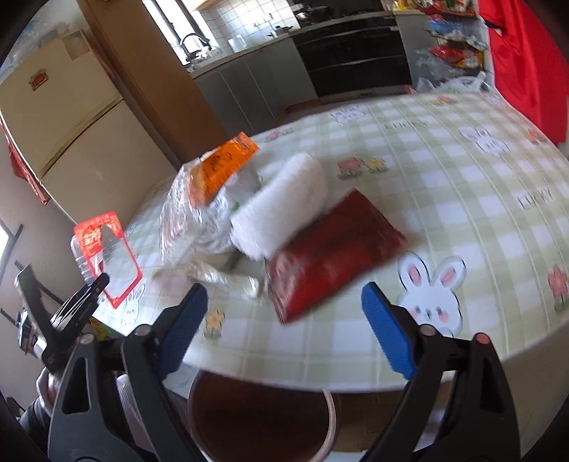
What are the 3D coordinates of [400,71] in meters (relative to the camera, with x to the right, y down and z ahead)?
(0.996, -1.350, 1.332)

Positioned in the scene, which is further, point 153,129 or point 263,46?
point 263,46

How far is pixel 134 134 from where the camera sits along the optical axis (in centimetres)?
67.5

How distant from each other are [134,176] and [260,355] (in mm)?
821

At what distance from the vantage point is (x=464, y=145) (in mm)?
253

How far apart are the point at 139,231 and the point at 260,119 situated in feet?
4.43

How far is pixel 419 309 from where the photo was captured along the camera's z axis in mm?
163

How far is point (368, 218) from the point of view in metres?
0.22

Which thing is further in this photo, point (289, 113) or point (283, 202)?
point (289, 113)

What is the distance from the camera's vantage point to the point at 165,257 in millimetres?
319

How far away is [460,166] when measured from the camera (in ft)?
0.77

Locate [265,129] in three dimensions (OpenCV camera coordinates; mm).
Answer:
(-158, -782, 1617)

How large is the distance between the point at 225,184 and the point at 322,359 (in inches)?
8.40

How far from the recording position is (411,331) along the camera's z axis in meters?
0.07

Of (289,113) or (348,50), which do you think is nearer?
(348,50)

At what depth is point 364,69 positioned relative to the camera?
1448 mm

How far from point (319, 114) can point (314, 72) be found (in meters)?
1.56

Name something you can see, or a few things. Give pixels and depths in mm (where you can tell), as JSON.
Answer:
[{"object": "red snack packet", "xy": [334, 256], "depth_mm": 208}, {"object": "orange label", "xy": [221, 167], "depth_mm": 269}, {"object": "white foam net roll", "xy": [285, 206]}, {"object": "brown round bin", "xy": [333, 412]}, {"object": "checked table", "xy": [462, 199], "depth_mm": 206}]
